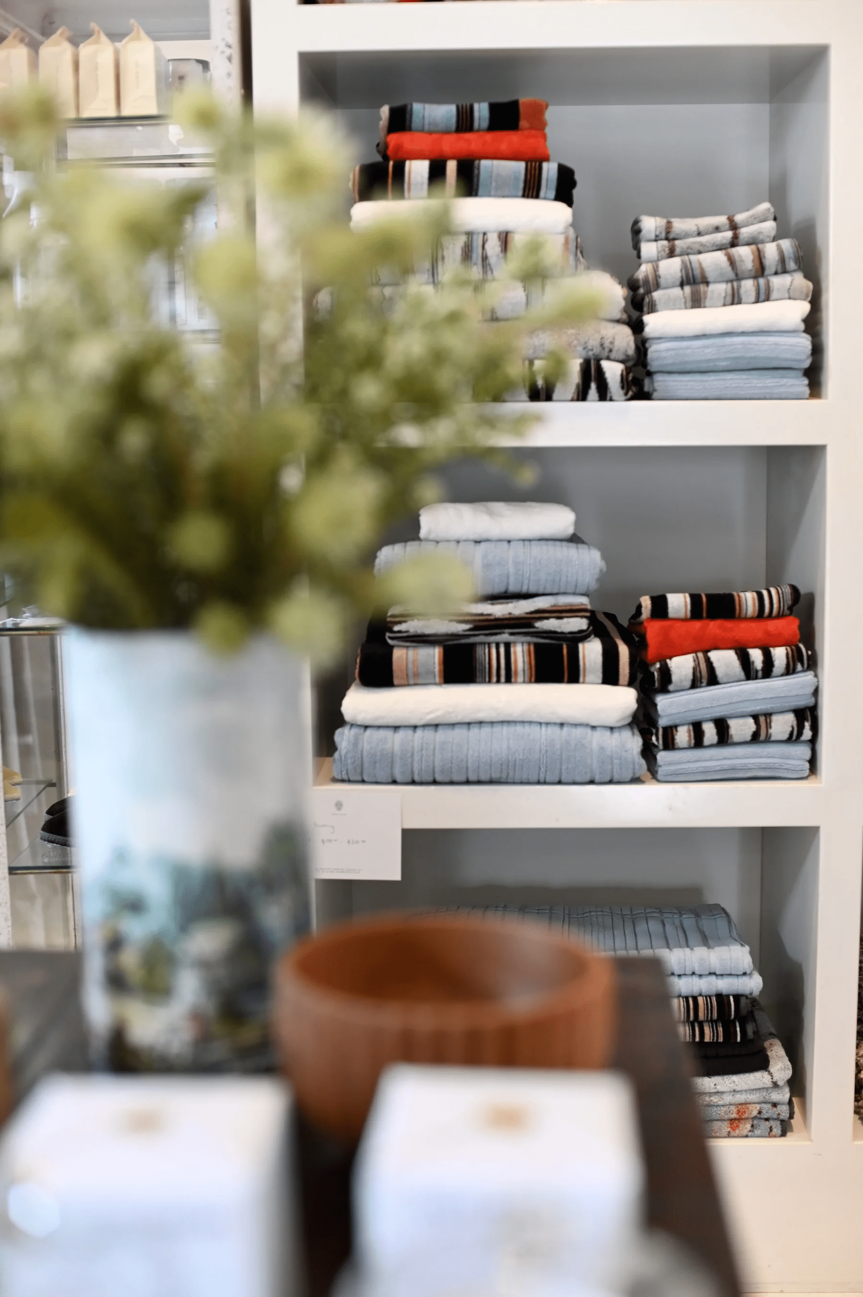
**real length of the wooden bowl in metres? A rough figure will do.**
0.2

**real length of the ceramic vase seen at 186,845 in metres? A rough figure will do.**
0.3

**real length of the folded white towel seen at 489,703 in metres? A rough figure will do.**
0.3

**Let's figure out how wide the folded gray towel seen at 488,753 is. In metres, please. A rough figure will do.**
0.3

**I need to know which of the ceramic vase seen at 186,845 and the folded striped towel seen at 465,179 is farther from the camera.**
folded striped towel

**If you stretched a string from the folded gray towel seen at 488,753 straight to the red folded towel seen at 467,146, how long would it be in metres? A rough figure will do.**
0.7

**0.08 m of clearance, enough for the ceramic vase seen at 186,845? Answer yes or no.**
No

